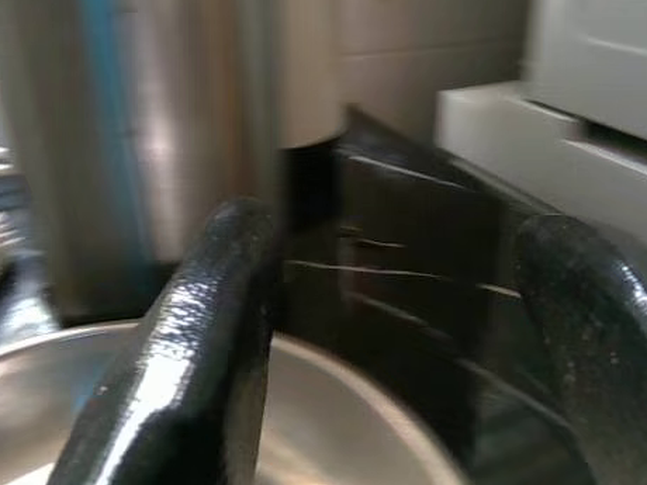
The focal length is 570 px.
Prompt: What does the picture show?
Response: Two shiny black gripper fingers reach over a round metal rim on a glossy black surface, with a tall metallic cylinder and a pale boxy object behind.

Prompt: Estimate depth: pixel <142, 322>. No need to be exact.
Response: Approximately 0.06 m

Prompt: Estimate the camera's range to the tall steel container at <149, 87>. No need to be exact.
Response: Approximately 0.21 m

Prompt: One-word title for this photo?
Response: Gripper

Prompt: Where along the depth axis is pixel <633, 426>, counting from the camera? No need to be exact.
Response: Approximately 0.07 m

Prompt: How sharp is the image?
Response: Blurry and grainy

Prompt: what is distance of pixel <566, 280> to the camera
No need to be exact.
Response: Approximately 0.08 m

